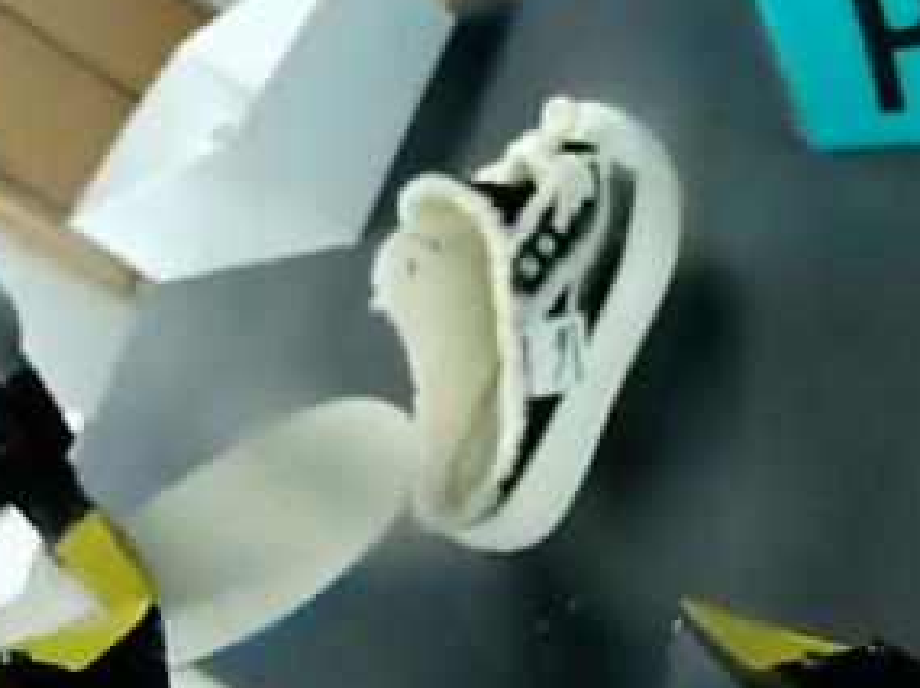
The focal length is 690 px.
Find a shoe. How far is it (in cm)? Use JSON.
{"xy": [524, 308], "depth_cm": 29.3}
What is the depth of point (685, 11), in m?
0.432
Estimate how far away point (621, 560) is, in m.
0.297
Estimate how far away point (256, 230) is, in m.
0.589
